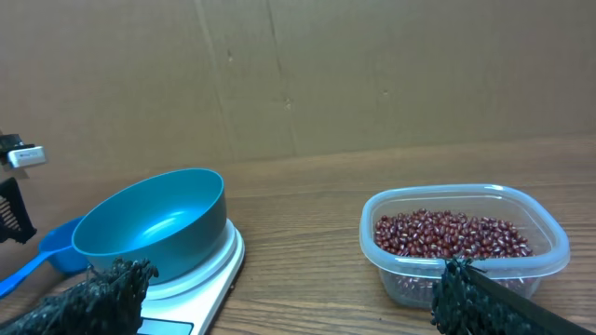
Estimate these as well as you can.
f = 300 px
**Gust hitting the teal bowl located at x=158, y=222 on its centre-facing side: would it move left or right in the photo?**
left

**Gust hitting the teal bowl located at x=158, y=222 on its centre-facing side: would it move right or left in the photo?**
left

